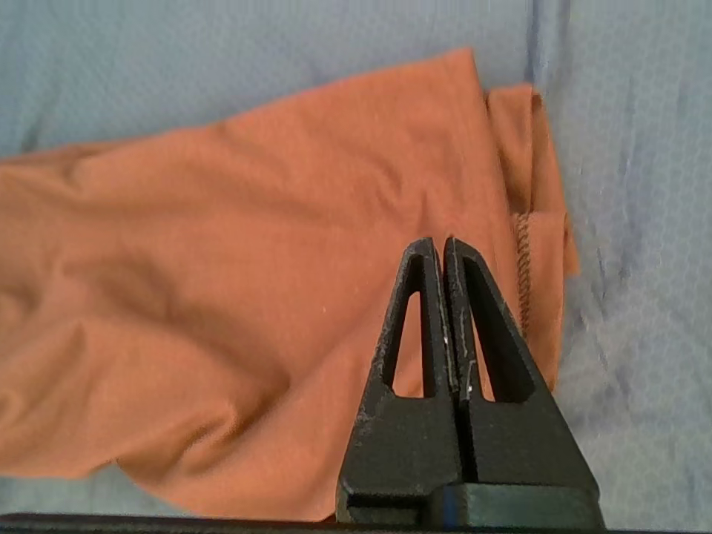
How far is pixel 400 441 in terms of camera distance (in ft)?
0.247

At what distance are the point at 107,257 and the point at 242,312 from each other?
9.9cm

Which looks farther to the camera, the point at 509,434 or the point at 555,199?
the point at 555,199

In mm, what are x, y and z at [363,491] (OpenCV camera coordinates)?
(1, 33, 68)

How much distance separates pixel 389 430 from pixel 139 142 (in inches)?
10.84

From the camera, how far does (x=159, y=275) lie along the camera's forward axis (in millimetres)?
293

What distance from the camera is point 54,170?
31.1 cm

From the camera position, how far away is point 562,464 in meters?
0.070

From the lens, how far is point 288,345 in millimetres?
268

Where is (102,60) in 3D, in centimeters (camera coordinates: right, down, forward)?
(-18.4, -15.1, 36.0)

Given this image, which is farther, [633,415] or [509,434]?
[633,415]

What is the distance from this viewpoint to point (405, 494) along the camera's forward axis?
68mm

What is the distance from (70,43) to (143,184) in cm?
16.4

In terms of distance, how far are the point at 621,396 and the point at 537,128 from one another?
14.6cm

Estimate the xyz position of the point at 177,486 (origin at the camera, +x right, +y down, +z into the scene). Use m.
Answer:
(-0.096, 0.119, 0.263)

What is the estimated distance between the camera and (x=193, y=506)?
25.1 centimetres

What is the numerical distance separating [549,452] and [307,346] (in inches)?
7.98

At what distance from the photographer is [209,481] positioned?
254mm

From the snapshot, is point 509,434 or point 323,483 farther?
point 323,483

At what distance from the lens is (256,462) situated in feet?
0.807

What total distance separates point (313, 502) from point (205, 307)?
0.122m
